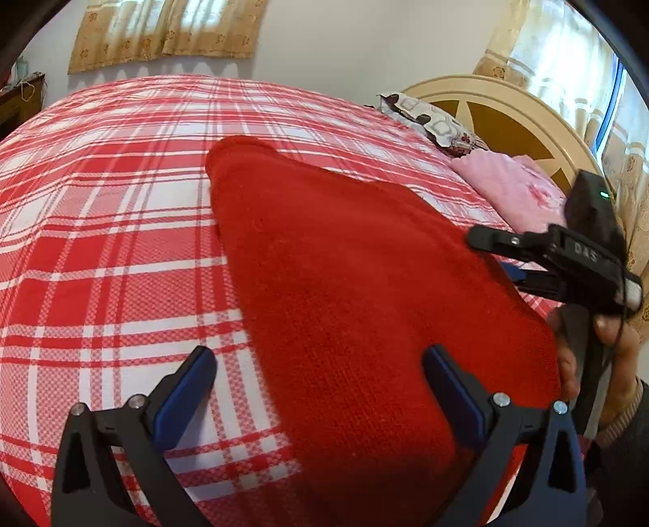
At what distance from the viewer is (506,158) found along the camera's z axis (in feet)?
1.893

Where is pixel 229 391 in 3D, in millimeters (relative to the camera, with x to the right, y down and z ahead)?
(-39, 51, 97)

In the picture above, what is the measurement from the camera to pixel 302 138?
33.4 cm

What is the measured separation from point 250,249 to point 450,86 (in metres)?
1.535

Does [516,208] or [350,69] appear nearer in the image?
[516,208]

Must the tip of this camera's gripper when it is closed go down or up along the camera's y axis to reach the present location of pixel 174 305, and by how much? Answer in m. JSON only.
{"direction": "up", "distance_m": 0.020}

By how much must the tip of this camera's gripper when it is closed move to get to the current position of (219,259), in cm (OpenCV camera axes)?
(-6.0, -4.5, 1.5)

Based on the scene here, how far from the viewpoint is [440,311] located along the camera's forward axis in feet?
0.457

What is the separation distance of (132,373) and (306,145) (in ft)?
1.093

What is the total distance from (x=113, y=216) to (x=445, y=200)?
453mm

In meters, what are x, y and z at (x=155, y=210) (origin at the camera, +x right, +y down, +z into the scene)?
(-0.120, -0.050, 0.153)

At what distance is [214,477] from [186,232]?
0.145 metres

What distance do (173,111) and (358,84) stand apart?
1.982 m

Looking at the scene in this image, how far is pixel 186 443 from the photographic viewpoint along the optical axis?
75 mm

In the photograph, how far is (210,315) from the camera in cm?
11.9

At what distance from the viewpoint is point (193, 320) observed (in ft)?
0.373

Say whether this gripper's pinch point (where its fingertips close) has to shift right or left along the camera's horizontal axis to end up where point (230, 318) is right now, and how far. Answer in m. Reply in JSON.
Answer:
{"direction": "left", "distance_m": 0.045}

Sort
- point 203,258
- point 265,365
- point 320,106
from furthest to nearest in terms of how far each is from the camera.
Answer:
point 320,106 > point 203,258 > point 265,365

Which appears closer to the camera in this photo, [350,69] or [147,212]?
[147,212]

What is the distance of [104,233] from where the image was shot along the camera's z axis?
0.123 metres

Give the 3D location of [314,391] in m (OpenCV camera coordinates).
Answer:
(-0.001, 0.044, 0.090)

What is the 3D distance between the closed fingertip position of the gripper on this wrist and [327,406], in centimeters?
4.7

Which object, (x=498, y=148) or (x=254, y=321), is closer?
(x=254, y=321)

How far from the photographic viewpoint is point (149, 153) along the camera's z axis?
199 mm

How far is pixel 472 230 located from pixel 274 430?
220mm

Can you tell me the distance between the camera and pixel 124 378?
8.0cm

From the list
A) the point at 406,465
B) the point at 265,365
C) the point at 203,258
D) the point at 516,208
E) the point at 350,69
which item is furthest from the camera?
the point at 350,69
